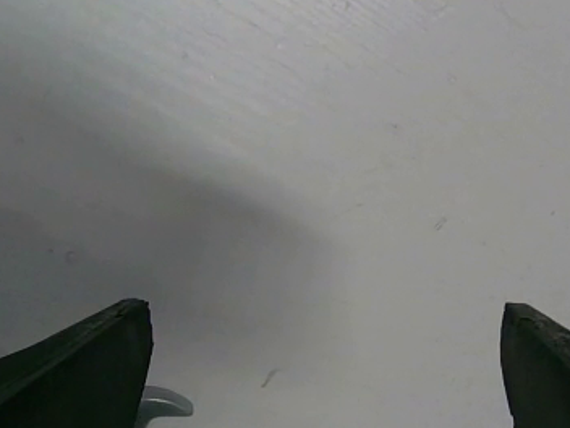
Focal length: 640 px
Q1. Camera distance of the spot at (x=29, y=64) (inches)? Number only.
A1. 7.8

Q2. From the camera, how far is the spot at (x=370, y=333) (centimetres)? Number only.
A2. 27.2

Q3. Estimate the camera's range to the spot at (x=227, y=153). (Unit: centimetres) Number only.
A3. 22.5

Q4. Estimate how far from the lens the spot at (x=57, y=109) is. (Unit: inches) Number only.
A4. 8.1

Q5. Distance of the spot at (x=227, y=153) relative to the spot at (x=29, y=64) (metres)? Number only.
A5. 0.066

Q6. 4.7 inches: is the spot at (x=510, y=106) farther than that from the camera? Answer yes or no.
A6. yes

